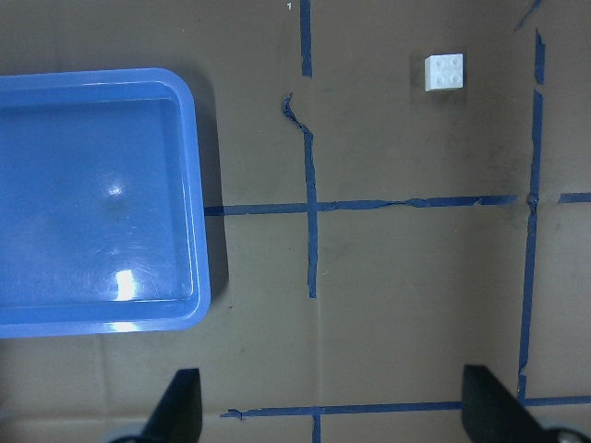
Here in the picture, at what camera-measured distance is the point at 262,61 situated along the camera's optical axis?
434mm

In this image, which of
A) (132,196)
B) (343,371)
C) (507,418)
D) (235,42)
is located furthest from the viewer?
(343,371)

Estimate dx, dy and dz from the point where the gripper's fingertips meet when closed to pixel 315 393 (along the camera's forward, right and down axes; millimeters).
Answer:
(337, 9, 142)

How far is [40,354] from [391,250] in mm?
416

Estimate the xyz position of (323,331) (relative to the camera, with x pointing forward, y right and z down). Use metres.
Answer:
(0.484, 0.030, 0.124)

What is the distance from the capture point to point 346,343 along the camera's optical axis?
48.6cm

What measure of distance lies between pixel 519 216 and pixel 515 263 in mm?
52

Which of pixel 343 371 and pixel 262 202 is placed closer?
pixel 262 202

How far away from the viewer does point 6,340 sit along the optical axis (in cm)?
48.9

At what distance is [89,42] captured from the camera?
433mm

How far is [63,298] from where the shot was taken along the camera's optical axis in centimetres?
47.8

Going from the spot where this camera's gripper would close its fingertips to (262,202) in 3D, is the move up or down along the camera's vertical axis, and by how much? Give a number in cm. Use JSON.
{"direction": "up", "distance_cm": 7.8}

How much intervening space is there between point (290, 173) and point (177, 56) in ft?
0.537

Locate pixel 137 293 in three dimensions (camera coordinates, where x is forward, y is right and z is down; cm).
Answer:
(47.8, -17.8, 8.0)

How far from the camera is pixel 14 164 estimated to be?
1.486 ft

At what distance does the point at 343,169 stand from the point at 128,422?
0.386 m

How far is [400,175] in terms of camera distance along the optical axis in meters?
0.454

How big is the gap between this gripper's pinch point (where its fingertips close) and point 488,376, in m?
0.055

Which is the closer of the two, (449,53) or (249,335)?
(449,53)

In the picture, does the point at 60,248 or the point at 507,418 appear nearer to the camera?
the point at 507,418

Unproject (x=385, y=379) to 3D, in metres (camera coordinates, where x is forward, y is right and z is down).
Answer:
(0.494, 0.101, 0.182)

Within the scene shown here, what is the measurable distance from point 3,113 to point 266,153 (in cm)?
27.7

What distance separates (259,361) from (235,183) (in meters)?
0.205

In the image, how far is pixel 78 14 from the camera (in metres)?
0.429

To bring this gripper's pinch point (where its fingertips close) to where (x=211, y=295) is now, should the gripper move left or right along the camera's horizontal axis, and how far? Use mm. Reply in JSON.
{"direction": "left", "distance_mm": 101}

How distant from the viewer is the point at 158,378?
49.6cm

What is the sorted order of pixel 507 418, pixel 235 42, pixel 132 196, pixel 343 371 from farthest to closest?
pixel 343 371, pixel 132 196, pixel 235 42, pixel 507 418
